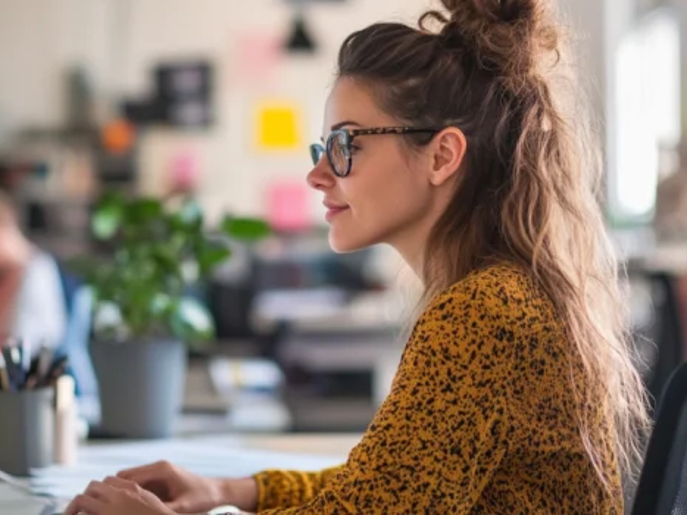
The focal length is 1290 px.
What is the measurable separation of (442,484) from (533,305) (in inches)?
8.2

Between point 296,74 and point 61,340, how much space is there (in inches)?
191

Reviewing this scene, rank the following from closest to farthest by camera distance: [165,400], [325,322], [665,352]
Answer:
[165,400] < [665,352] < [325,322]

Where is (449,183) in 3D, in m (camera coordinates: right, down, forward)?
(0.11, -0.08, 1.39)

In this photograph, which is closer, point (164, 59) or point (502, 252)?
point (502, 252)

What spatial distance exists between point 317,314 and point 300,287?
1.21 metres

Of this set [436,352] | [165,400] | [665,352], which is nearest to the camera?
[436,352]

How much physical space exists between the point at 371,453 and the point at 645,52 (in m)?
7.26

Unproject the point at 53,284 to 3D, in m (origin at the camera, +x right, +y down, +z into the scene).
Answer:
(-0.90, 0.08, 3.98)

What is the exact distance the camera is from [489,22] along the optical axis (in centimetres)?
142

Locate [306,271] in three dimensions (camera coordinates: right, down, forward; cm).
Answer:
(-20, 8, 718)

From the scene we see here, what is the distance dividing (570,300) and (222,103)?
7.23 metres

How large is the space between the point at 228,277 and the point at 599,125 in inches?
209

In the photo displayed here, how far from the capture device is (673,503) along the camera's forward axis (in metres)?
0.98

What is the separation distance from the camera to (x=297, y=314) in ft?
19.2

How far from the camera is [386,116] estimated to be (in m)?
1.39

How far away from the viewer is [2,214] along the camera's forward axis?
4302mm

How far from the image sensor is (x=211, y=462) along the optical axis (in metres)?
1.86

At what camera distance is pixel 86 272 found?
2.26 metres

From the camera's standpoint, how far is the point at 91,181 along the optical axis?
819cm

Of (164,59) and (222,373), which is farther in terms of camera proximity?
(164,59)

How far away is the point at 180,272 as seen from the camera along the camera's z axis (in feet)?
7.28

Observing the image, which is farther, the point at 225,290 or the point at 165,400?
the point at 225,290
